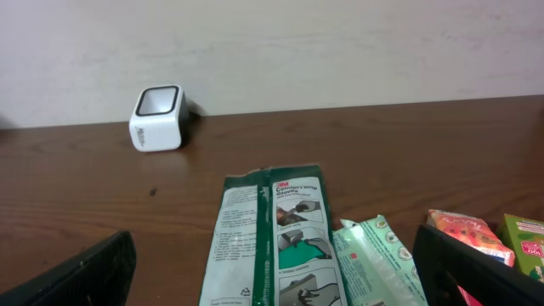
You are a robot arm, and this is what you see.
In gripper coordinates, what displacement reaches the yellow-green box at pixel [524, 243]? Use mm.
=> 218 millimeters to the right, then 97 millimeters down, then 110 millimeters forward
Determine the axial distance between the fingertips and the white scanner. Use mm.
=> Approximately 386 millimeters
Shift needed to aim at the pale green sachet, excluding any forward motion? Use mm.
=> 95 millimeters to the right, then 123 millimeters down
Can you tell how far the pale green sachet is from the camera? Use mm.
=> Approximately 247 millimeters
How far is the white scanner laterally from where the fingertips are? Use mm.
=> 197 millimeters to the left
